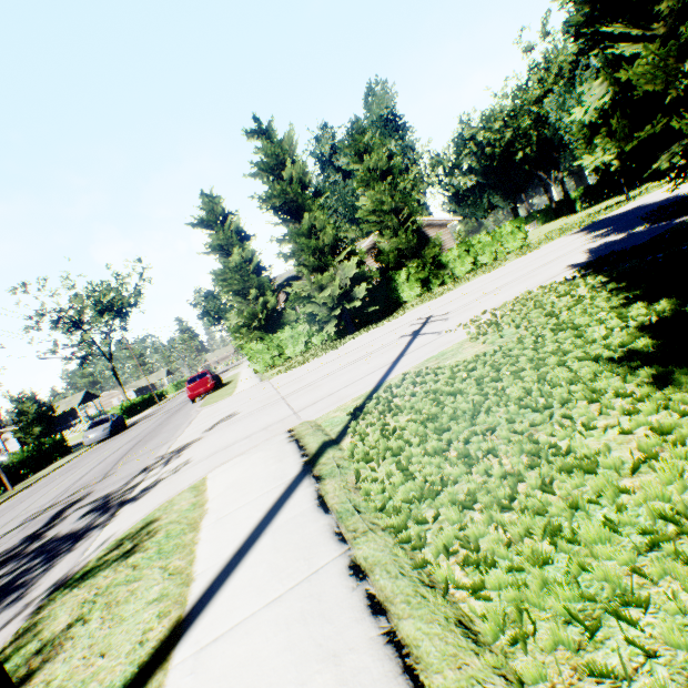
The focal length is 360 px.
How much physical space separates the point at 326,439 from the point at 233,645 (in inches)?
107

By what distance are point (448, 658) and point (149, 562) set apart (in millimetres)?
3176

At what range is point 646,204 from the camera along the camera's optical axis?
16740mm

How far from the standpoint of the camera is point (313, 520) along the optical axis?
285 cm

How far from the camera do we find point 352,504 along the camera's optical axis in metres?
2.82

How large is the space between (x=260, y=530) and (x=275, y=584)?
31.7 inches

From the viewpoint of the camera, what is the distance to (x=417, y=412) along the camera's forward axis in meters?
4.19

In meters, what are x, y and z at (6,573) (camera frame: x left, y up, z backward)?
(5.12, -3.47, -5.45)

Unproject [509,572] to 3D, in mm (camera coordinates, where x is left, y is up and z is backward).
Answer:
(-827, -1134, -1765)

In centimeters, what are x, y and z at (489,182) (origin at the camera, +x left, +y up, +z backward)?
(-2611, 2893, -6313)

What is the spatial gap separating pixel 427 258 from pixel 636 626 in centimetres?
2378

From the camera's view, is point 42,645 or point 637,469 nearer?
point 637,469

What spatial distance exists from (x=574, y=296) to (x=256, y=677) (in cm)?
685

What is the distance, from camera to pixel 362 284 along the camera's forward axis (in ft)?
58.7

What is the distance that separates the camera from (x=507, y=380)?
154 inches

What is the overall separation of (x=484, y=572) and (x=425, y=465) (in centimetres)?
119

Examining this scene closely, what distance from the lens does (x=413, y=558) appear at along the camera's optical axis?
6.90 feet

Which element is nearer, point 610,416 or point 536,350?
point 610,416

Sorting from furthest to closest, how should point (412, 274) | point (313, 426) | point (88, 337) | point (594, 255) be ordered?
1. point (88, 337)
2. point (412, 274)
3. point (594, 255)
4. point (313, 426)

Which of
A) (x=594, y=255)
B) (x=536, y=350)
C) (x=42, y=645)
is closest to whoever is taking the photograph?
(x=42, y=645)

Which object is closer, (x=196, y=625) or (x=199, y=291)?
(x=196, y=625)

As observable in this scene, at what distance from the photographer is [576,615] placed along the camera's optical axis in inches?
57.3

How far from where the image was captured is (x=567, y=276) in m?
8.36
